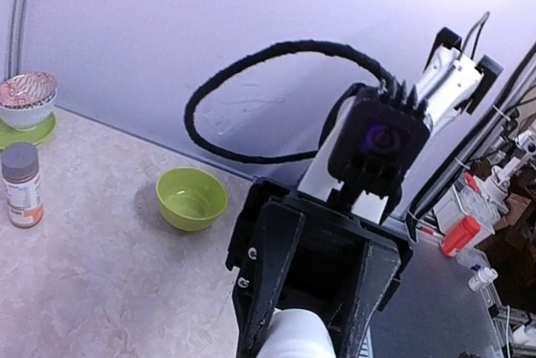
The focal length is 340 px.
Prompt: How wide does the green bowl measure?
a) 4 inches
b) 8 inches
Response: a

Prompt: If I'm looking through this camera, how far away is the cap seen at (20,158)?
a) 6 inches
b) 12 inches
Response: b

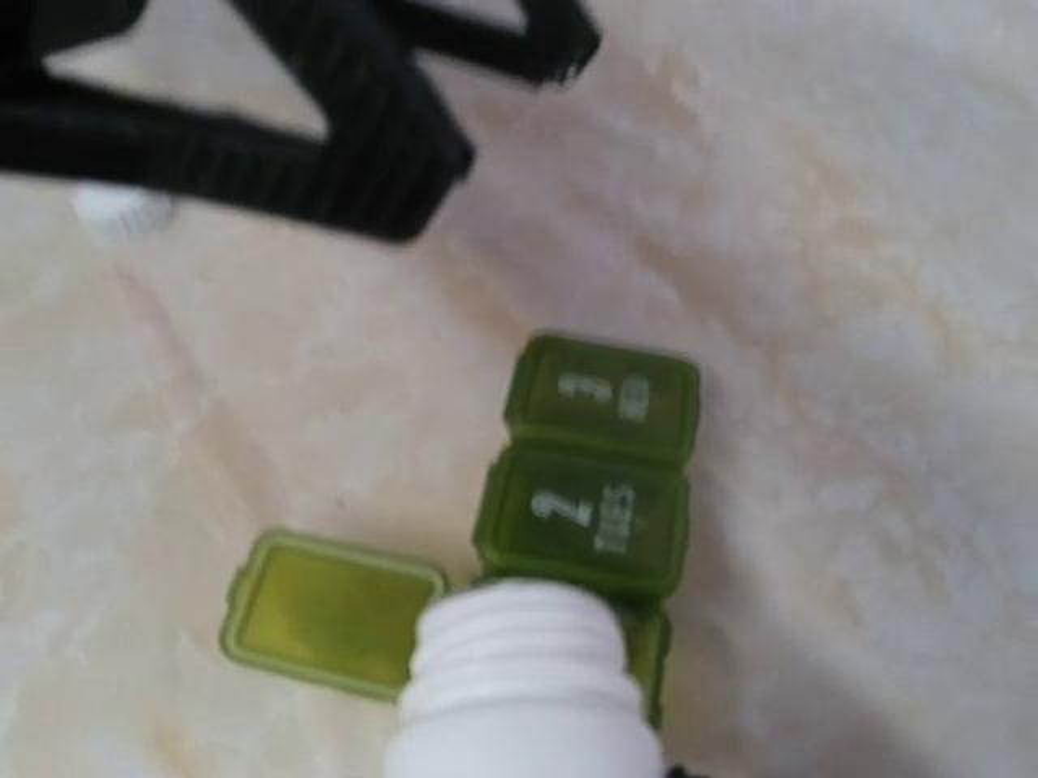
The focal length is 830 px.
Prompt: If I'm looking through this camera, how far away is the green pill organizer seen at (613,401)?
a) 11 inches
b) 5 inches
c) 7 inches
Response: c

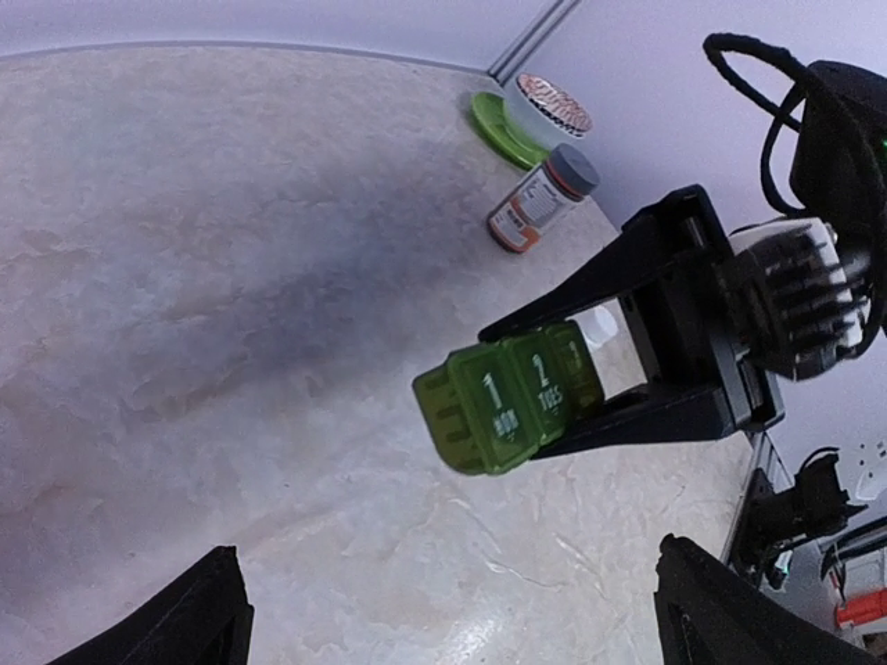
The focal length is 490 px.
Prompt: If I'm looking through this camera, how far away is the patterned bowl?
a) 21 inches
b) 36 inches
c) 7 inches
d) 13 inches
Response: a

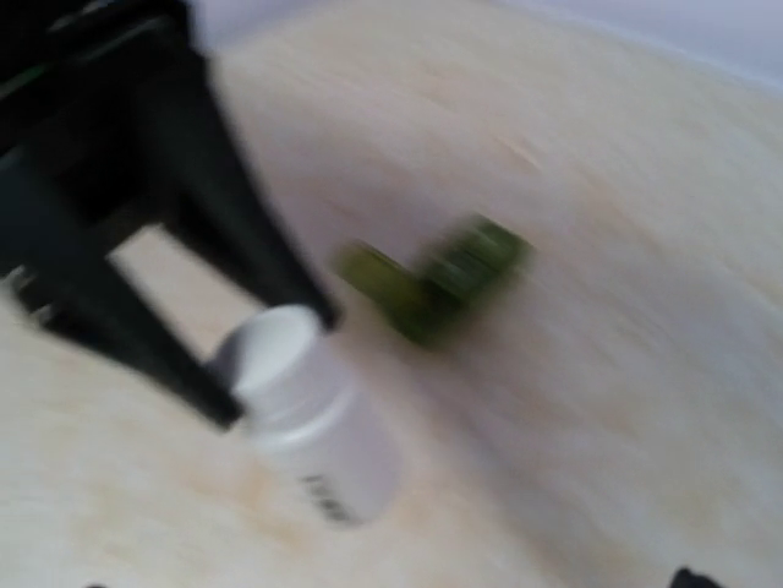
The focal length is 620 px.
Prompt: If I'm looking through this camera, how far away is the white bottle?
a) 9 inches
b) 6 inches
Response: b

